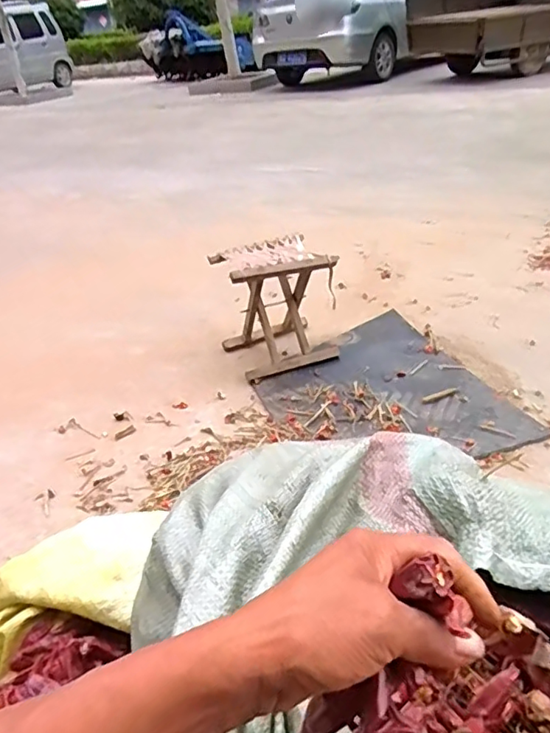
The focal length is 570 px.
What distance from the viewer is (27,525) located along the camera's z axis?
120.5 cm

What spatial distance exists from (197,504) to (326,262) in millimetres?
1035

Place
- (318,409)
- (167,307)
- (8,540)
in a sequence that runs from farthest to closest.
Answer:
(167,307) > (318,409) > (8,540)

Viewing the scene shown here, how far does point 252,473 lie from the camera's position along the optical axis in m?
0.612

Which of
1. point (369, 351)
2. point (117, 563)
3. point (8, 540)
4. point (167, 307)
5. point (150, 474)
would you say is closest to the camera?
point (117, 563)

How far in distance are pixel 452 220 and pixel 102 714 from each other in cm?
248.2

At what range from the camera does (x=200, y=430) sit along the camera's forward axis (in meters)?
1.428

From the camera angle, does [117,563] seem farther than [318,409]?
No

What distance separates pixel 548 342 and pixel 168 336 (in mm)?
1140

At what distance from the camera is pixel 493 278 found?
1.949m

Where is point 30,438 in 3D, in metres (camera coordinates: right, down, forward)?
(-0.627, 0.185, 1.468)

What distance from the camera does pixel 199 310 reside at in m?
1.931

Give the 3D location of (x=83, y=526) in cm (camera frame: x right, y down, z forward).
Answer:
(-32.9, 27.5, 98.4)

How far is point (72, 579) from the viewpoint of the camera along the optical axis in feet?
2.736

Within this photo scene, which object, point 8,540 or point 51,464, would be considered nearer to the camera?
point 8,540

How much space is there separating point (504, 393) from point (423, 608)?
4.146ft

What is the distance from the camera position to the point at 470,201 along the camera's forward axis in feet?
8.528

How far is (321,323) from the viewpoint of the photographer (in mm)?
1810

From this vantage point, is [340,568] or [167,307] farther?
[167,307]

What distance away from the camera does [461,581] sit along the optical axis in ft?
0.969

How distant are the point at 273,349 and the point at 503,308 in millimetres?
746

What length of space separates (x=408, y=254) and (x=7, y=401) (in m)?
1.498

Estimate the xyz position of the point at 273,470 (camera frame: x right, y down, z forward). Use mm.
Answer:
(-1, 112, 616)
